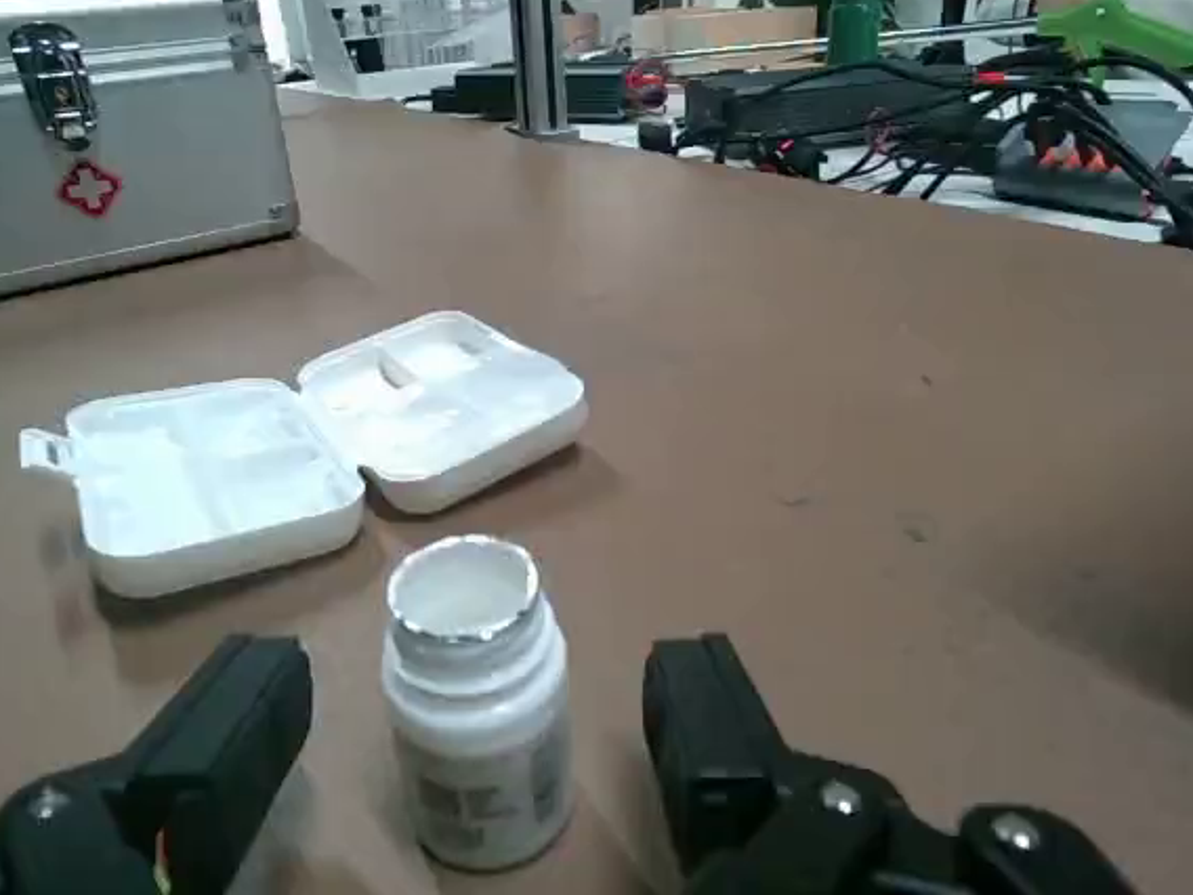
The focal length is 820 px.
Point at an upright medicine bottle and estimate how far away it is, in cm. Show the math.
Location: (465, 748)
Opposite edges: (388, 705), (568, 700)
Size in pixels = sqrt((568 - 388)^2 + (705 - 700)^2) = 180 px
Actual size ≈ 3.1 cm
Distance = focal length * actual size / size in pixels = 820 * 3.1 / 180 = 14.1 cm
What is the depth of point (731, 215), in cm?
53.3
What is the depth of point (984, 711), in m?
0.172
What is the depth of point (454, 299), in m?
0.425
